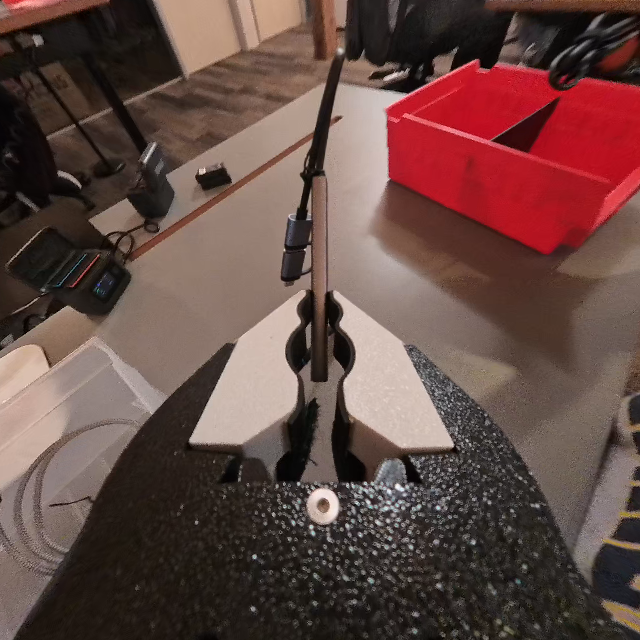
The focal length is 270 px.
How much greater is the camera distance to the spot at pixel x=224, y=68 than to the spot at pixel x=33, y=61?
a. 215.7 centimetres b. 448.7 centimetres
a.
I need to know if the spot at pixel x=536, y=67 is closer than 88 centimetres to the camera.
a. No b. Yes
a.
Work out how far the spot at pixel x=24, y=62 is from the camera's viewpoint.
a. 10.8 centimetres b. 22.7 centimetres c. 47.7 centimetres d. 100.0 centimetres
d.
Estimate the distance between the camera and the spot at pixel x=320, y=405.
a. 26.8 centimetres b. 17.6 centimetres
a.
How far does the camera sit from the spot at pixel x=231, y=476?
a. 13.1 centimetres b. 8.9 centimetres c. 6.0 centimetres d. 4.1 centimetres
c.
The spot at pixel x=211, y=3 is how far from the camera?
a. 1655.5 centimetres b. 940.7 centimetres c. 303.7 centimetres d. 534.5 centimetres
c.
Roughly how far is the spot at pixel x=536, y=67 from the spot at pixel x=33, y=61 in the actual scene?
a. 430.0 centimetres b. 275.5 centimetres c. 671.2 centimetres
b.
